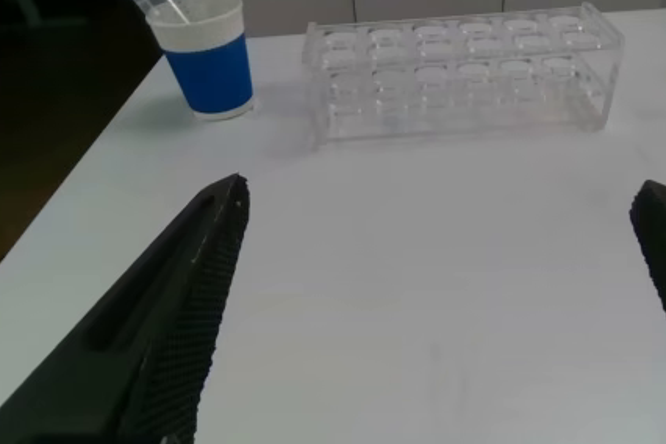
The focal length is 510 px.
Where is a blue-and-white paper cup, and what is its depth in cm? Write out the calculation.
Location: (202, 42)
Edge pixels: (168, 61), (246, 52)
Span in the image = √((246 - 168)² + (61 - 52)²) = 79 px
Real span ≈ 6.3 cm
Distance from the camera = focal length · real span / span in the image = 510 · 6.3 / 79 = 40.7 cm
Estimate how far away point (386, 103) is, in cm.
40.2
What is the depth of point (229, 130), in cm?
44.5
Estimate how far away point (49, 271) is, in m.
0.326
